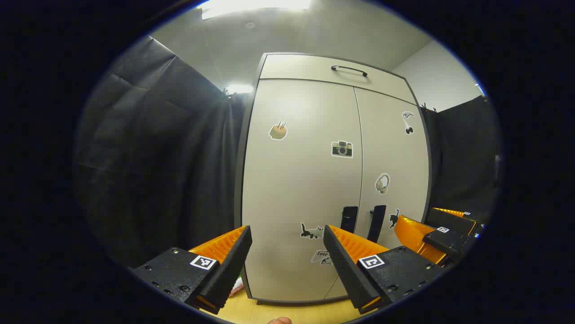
Estimate the real-world distance between the surface at 174,226 and the surface at 220,196. In centimetres, please. Digits only. 45.0
Range to the surface at 220,196? In centimetres, please. Digits only. 94.4
What's the distance to the surface at 174,226 from the camera position? In centimetres, please. Digits only. 52.6
